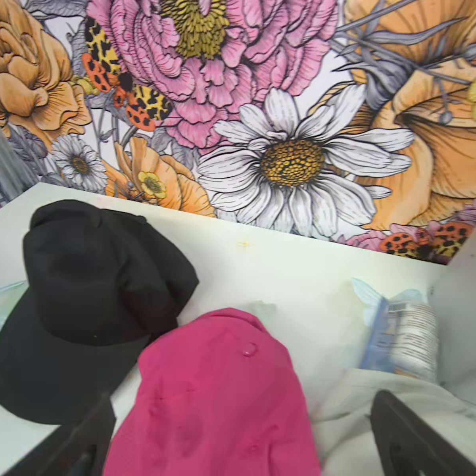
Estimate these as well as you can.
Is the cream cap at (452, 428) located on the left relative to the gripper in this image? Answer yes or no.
no
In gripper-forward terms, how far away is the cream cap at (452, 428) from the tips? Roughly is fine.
55 millimeters
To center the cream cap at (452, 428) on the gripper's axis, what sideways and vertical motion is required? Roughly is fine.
149 millimeters right and 103 millimeters down
